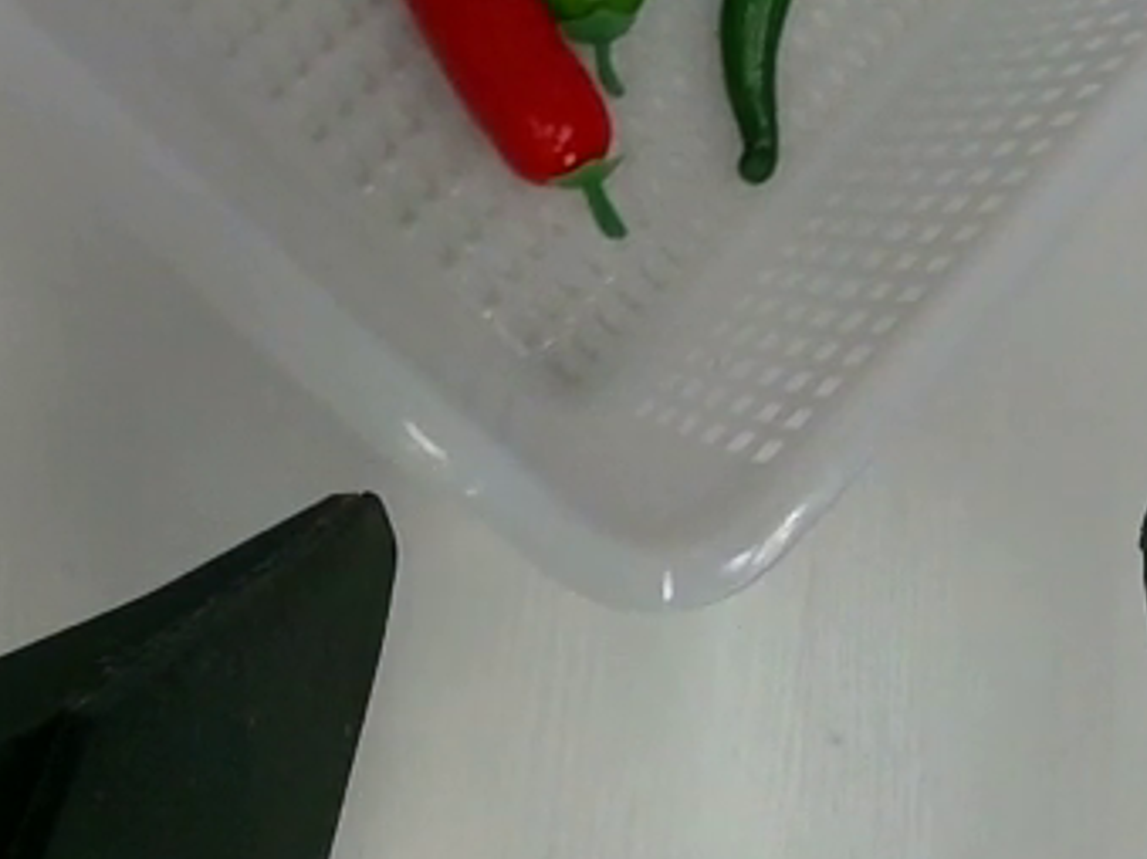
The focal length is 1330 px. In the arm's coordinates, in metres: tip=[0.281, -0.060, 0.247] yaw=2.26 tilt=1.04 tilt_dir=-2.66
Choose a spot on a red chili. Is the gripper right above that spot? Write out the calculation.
Red chili: at (502, 49)
Going straight down, the gripper lands at: (564, 528)
Gap right in the image ≈ -0.007 m
Gap up in the image ≈ 0.122 m
Image right, in the arm's axes = (cos(yaw), sin(yaw)) = (cos(2.26), sin(2.26)) = (-0.636, 0.772)
Image up, in the arm's axes = (-sin(yaw), cos(yaw)) = (-0.772, -0.636)
Move = gap right · image right + gap up · image up = -0.007 · (-0.636, 0.772) + 0.122 · (-0.772, -0.636) = (-0.090, -0.083) m
Target = tip + move = (0.281, -0.060) + (-0.090, -0.083) = (0.191, -0.143) m
Length of the move = √((-0.090)² + (-0.083)²) = 0.122 m
Lined up (within 0.02 m)? 0.122 ≥ 0.02, so no
